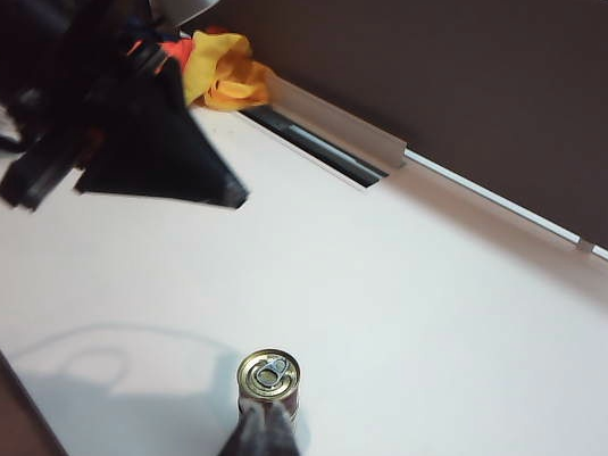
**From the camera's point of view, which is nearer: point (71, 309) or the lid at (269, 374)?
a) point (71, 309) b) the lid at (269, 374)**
b

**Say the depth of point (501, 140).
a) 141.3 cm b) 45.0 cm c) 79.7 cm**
c

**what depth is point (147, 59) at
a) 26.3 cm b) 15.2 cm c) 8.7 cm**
a

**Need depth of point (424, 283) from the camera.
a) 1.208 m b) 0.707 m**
b

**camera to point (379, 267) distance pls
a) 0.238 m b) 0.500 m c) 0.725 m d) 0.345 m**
c

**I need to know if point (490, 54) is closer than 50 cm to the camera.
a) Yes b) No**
b

